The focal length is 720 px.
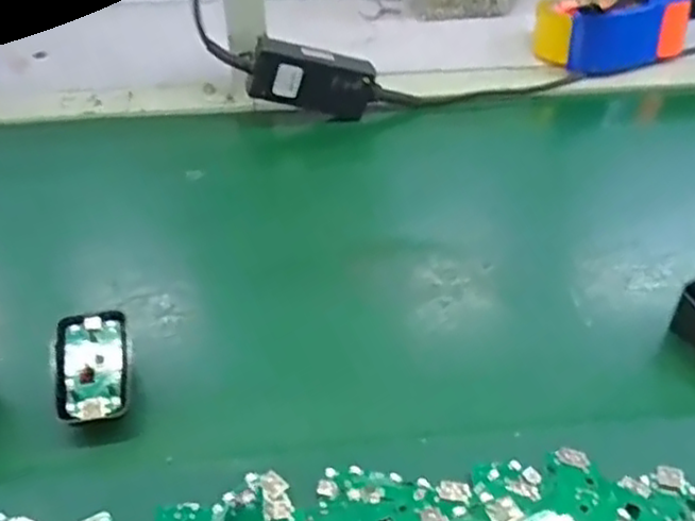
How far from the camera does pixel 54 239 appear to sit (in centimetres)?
67.6

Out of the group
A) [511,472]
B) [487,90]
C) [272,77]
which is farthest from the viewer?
[487,90]

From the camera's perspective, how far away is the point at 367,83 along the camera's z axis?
0.68m

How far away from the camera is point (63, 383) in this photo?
424mm

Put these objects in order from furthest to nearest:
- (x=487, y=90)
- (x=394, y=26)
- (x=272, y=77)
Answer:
(x=394, y=26), (x=487, y=90), (x=272, y=77)

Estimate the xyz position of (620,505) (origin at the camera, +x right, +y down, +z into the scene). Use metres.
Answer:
(0.142, 0.127, 0.375)

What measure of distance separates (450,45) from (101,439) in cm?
61.6

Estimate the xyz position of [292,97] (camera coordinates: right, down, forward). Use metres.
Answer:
(-0.050, -0.150, 0.664)

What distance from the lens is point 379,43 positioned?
32.38 inches

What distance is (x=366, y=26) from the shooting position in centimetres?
85.4

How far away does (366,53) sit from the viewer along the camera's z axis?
0.80m

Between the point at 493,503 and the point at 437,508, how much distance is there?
28mm

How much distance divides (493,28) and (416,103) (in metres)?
0.23

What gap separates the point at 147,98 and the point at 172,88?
27 millimetres

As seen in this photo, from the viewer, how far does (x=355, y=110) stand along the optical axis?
692 millimetres

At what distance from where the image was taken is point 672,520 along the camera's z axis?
37.0 centimetres

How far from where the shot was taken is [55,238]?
67.6 cm

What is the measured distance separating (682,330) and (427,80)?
35.1 cm

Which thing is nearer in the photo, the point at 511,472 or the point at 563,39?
the point at 511,472

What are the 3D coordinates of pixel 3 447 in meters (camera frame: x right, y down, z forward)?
(-0.204, 0.111, 0.428)

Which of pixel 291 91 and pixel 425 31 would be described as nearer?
pixel 291 91

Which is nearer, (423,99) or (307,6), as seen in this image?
(423,99)
